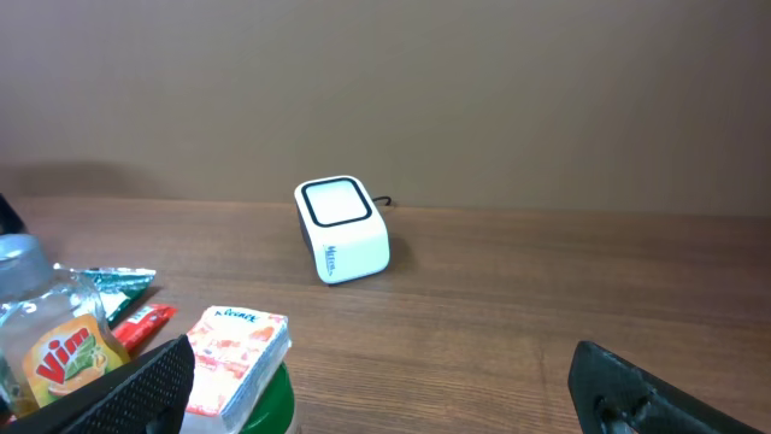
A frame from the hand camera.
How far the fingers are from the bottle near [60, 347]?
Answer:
The gap is 24.2cm.
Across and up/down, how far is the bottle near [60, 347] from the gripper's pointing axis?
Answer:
Move 19.4cm left and 9.8cm down.
